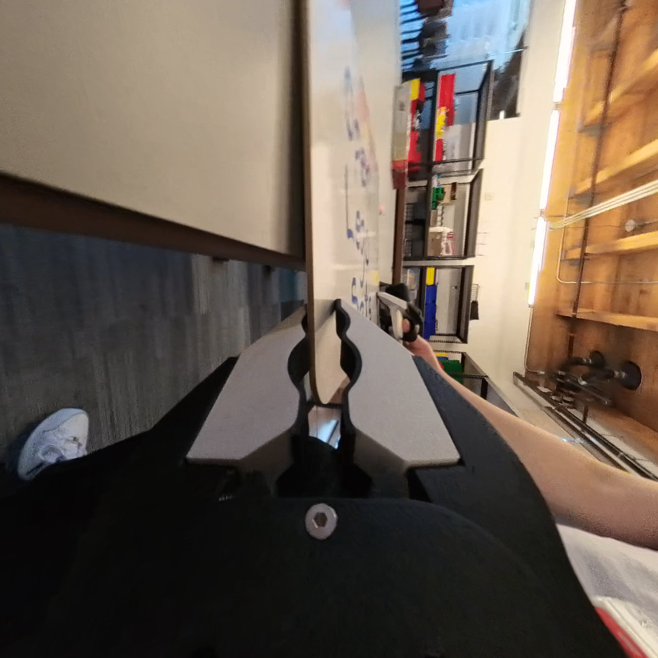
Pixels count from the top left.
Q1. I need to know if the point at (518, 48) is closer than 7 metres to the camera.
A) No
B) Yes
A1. B

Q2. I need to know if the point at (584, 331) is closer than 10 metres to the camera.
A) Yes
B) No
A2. A

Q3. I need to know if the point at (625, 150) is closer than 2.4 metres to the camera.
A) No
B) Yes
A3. A

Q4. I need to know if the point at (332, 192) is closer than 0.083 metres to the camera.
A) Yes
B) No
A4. B

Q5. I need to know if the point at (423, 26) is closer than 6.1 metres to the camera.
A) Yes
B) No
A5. A

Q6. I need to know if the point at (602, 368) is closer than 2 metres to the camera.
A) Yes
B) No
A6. B

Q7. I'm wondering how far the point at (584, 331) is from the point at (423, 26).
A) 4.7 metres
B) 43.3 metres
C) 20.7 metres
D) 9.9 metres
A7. A

